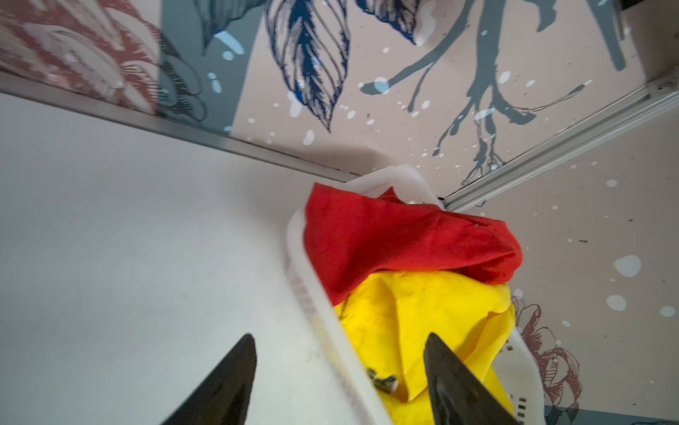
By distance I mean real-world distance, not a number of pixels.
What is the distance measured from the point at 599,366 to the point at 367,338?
49.2 centimetres

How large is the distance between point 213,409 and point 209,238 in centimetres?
22.6

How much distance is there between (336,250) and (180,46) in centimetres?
25.9

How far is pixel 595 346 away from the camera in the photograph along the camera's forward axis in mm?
416

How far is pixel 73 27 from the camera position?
22.3 cm

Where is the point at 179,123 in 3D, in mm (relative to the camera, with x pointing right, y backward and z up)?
(-210, -315, 103)

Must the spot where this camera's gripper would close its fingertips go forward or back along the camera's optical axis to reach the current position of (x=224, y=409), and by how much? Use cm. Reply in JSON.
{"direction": "back", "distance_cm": 2.3}

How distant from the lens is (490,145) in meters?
0.487

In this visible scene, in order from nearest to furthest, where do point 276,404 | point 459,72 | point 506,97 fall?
point 276,404
point 459,72
point 506,97

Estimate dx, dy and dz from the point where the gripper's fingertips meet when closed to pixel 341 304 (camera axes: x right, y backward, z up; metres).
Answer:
(0.004, -0.109, -0.026)

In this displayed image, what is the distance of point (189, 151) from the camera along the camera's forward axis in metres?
0.289

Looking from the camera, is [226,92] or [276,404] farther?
[226,92]

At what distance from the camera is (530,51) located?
32.2cm

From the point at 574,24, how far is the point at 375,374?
44.5 centimetres

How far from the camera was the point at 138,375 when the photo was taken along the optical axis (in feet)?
0.625

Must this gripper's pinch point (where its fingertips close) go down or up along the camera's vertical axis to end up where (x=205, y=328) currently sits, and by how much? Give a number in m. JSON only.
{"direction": "down", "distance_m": 0.057}

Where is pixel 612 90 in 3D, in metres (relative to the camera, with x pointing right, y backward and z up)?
(0.455, -0.395, 0.181)

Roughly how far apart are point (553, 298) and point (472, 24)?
1.614 ft

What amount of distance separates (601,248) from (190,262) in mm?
648

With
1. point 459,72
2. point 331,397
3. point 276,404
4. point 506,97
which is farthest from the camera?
point 506,97

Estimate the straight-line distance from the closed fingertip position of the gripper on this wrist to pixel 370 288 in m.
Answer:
0.117

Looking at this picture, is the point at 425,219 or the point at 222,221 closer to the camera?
the point at 425,219

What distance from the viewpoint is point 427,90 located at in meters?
0.355

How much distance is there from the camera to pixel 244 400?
0.083 m

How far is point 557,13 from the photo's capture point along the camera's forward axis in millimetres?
284

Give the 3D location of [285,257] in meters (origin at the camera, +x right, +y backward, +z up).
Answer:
(-0.067, -0.303, -0.060)
